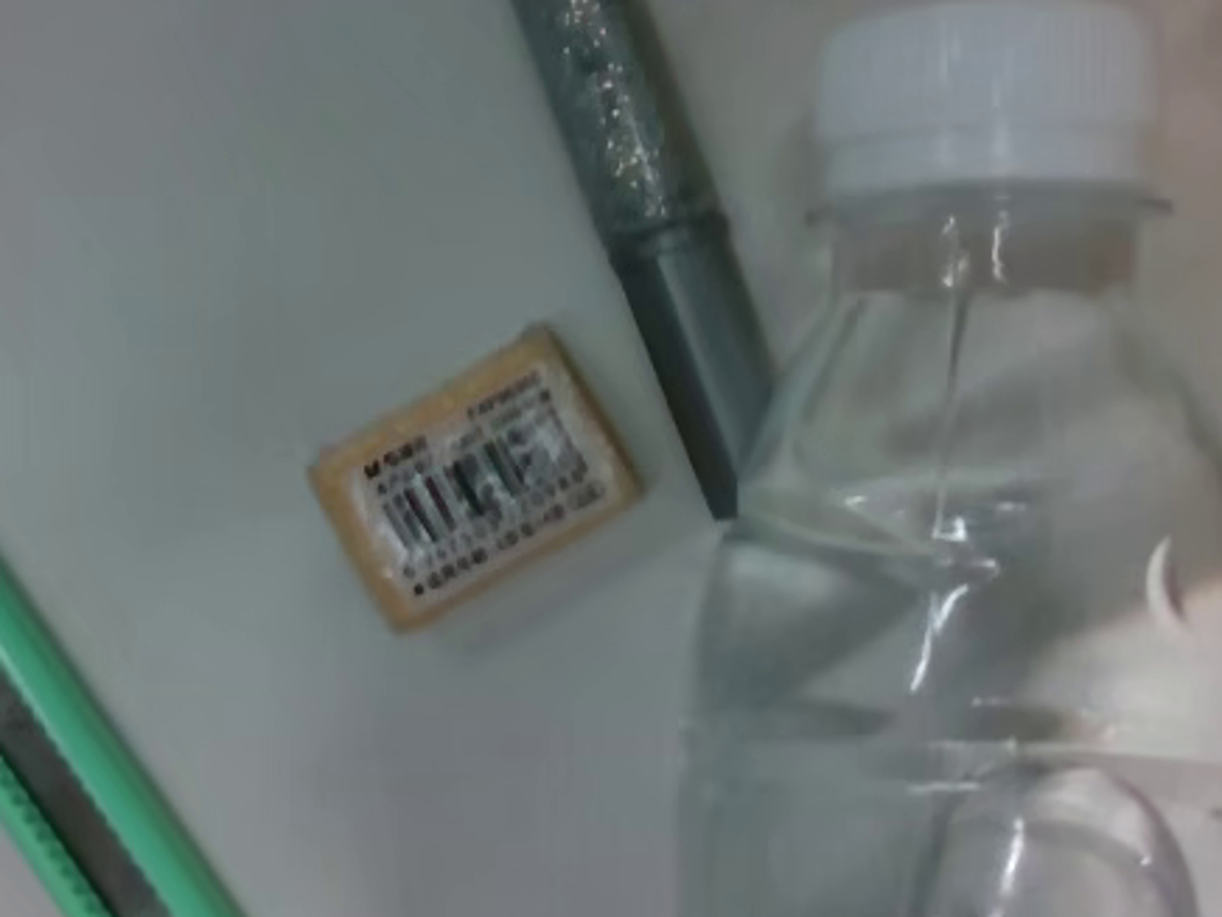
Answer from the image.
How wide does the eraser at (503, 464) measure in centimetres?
2.2 centimetres
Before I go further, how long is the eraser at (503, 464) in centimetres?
3.2 centimetres
